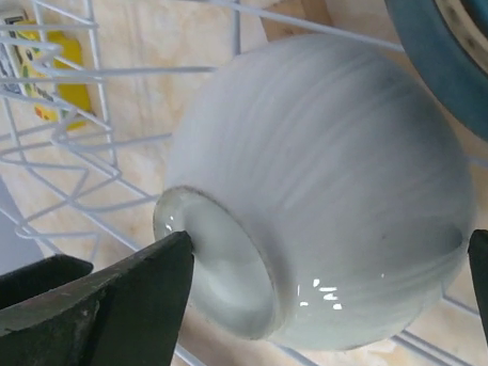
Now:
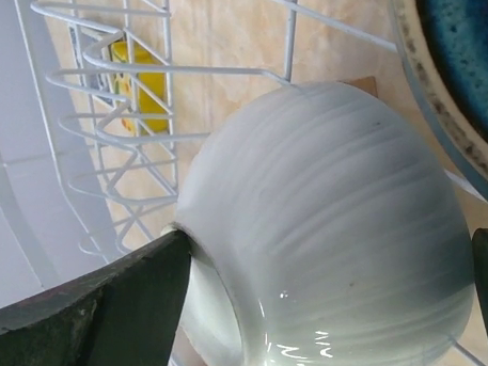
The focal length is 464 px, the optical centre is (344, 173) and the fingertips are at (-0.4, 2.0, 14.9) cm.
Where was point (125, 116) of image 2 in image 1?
[41, 105]
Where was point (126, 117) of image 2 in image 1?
[43, 106]
